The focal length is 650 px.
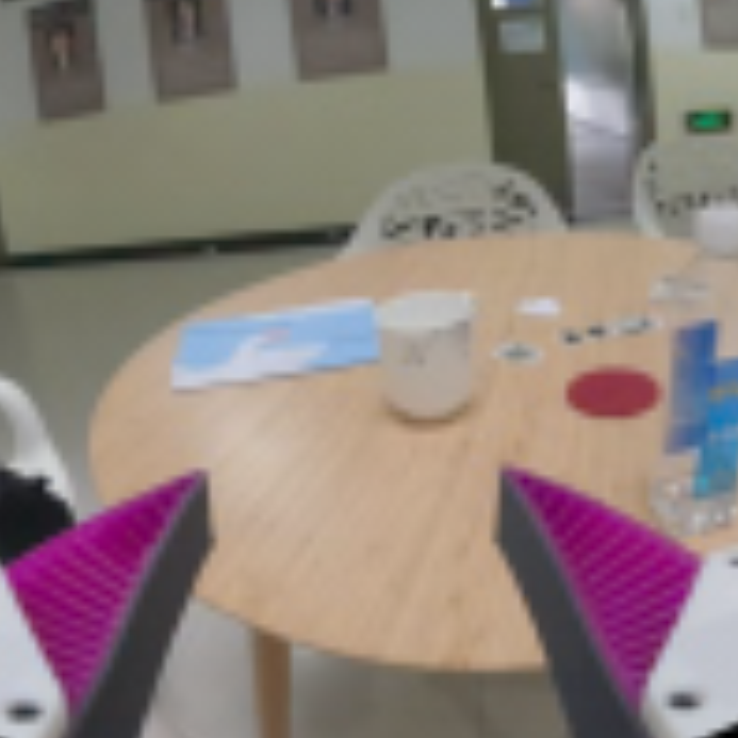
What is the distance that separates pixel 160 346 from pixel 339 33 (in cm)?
346.2

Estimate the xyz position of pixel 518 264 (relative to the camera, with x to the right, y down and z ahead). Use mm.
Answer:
(228, -153, 968)

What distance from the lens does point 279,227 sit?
162.54 inches

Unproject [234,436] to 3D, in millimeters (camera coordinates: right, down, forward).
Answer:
(-122, 64, 592)

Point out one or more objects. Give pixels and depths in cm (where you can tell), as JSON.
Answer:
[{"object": "clear cup", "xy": [436, 361]}, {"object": "blue bottle", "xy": [711, 398], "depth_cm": 36.2}, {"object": "white chair", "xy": [458, 197]}, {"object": "round wooden table", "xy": [413, 488], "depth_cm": 49.6}]

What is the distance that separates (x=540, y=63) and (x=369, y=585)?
4282 millimetres

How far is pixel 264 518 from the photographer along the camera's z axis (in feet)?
1.56

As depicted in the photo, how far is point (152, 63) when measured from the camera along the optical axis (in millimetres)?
3624

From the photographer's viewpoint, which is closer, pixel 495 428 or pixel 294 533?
pixel 294 533

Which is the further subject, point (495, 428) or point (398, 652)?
point (495, 428)

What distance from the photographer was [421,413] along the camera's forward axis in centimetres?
58.2

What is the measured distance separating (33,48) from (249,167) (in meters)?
1.74

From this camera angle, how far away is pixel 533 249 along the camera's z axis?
1037mm

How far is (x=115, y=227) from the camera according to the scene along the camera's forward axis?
161.92 inches

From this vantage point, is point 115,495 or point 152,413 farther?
point 152,413

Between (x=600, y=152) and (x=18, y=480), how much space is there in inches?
171.18

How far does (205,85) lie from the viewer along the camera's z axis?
3696 millimetres

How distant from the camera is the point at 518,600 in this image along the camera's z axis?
0.37 meters
